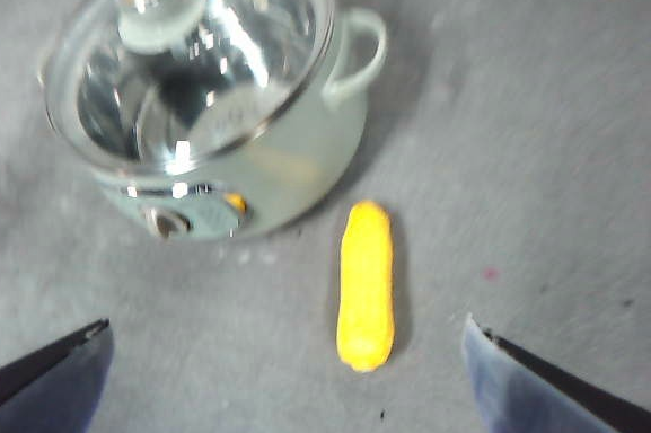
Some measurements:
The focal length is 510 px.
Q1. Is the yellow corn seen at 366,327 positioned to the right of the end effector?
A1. yes

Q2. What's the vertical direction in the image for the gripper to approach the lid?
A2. up

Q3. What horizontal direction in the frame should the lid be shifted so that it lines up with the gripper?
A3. right

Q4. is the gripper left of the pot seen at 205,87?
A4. no

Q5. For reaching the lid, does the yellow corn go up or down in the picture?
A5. up

